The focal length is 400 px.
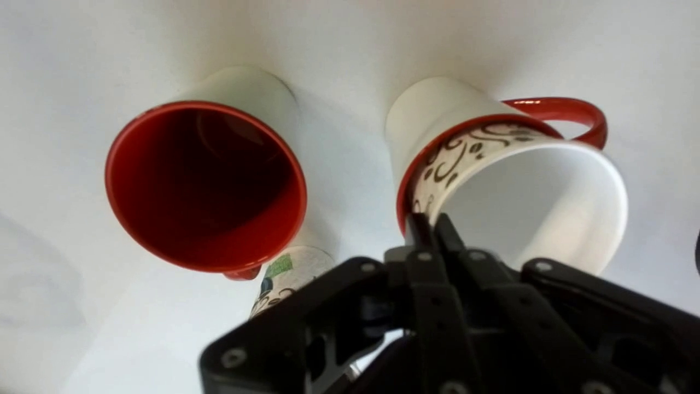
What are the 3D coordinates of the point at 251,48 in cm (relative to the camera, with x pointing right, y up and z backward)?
(-6.4, 9.5, -25.4)

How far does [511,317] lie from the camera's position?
92 millimetres

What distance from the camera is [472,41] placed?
0.261m

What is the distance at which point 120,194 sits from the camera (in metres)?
0.181

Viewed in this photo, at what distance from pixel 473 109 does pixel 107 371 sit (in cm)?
41.7

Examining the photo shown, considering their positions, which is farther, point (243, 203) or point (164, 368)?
point (164, 368)

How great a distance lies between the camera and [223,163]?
0.281 m

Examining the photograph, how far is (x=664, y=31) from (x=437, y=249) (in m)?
0.253

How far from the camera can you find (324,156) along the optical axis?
0.294 m

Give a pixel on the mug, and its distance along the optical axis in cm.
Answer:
(437, 113), 20.7 cm

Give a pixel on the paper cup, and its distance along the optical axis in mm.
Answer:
(531, 191), 202 mm

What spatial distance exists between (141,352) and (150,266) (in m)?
0.109

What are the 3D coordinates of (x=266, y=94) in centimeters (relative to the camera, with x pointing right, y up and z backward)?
(-4.7, 5.7, -21.8)

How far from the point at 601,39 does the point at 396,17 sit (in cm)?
13.8

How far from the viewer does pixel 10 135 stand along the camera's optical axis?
0.890 ft

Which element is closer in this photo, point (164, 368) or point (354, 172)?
point (354, 172)

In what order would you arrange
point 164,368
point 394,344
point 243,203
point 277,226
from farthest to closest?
point 164,368 > point 243,203 > point 277,226 > point 394,344

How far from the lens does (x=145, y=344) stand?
1.240ft

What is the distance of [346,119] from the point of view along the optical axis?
0.281 meters
